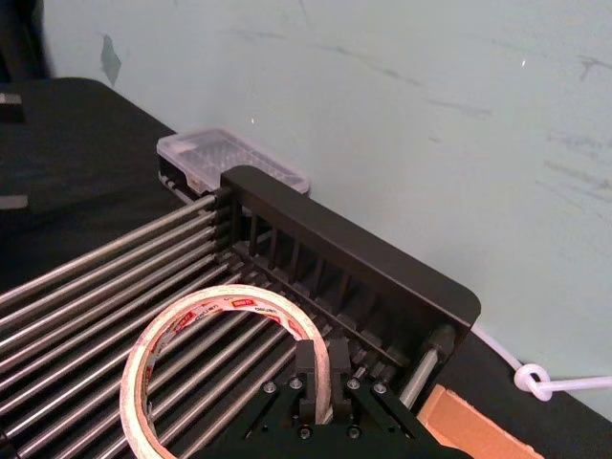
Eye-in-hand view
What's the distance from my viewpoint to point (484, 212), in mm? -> 285
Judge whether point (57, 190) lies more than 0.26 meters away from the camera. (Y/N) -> Y
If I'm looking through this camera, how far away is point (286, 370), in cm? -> 26.8
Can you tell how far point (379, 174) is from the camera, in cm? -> 33.9
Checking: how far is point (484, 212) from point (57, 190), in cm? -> 42.1
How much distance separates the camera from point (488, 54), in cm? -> 24.2
